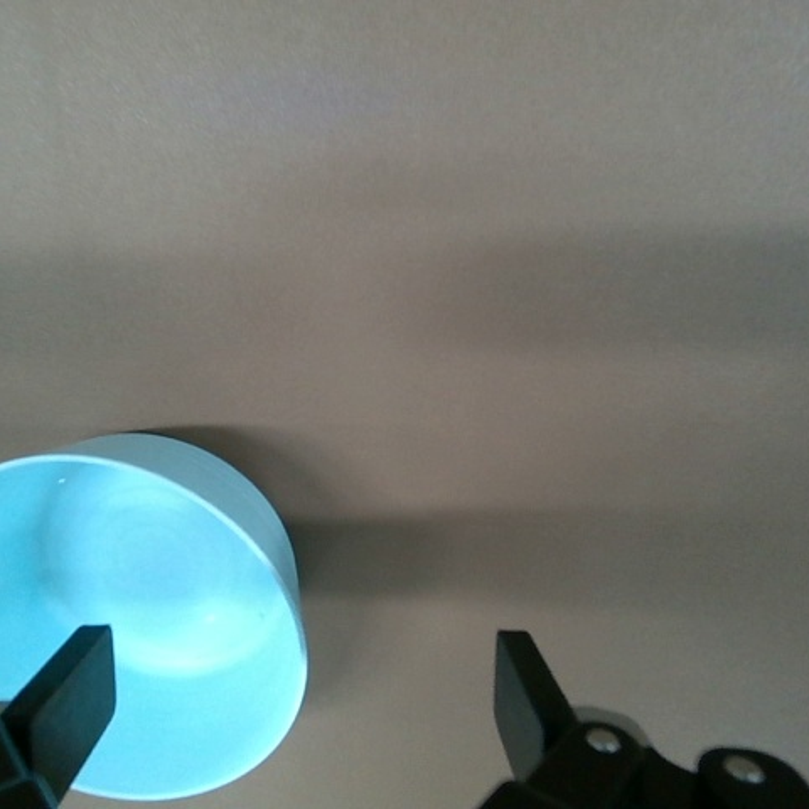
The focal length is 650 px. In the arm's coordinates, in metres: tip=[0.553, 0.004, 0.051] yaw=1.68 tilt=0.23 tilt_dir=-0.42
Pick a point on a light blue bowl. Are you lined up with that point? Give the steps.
Light blue bowl: at (133, 531)
Going straight down, the gripper lands at: (337, 537)
Offset right in the image ≈ -0.069 m
Offset up in the image ≈ 0.000 m
Image right, in the arm's axes = (cos(yaw), sin(yaw)) = (cos(1.68), sin(1.68)) = (-0.109, 0.994)
Image up, in the arm's axes = (-sin(yaw), cos(yaw)) = (-0.994, -0.109)
Move = offset right × image right + offset up × image up = -0.069 × (-0.109, 0.994) + 0.000 × (-0.994, -0.109) = (0.008, -0.069) m
New position = tip + move = (0.553, 0.004) + (0.008, -0.069) = (0.561, -0.065) m
Distance to move = √(0.008² + (-0.069)²) = 0.069 m
Lined up (within 0.02 m)? 0.069 ≥ 0.02, so no
